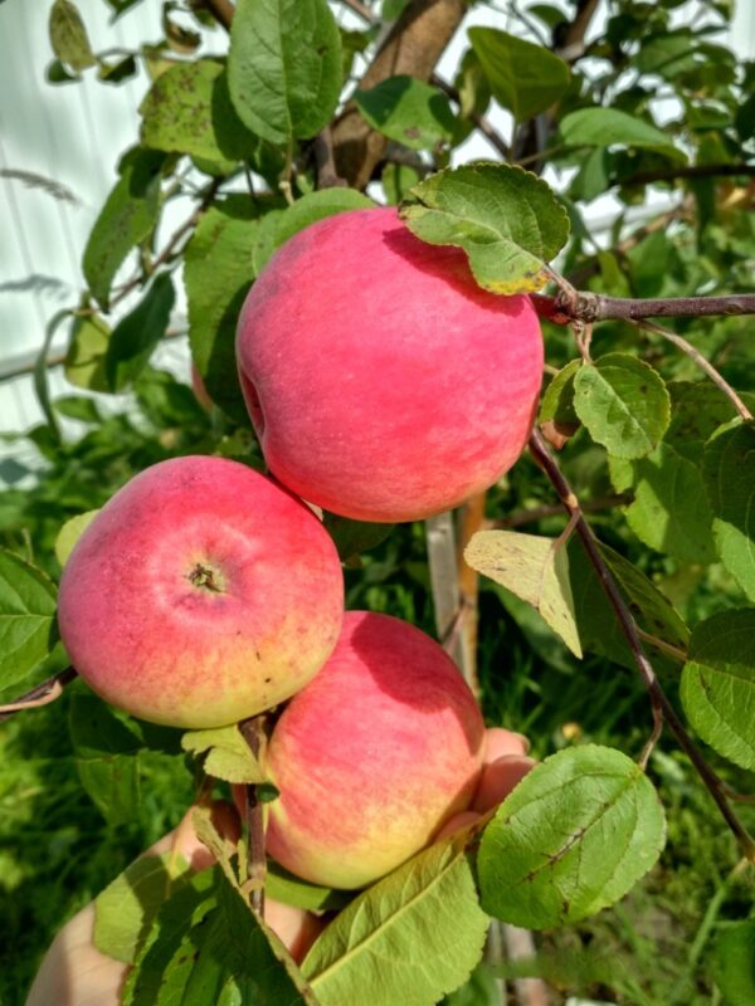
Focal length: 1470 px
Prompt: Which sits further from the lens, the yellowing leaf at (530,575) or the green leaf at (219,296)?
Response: green leaf

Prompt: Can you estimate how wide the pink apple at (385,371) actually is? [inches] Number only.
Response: 3.0

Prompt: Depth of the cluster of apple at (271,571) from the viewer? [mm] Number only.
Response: 376

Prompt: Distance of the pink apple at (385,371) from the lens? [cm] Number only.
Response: 35.5

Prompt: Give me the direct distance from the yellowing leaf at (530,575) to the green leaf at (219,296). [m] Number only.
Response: 0.138

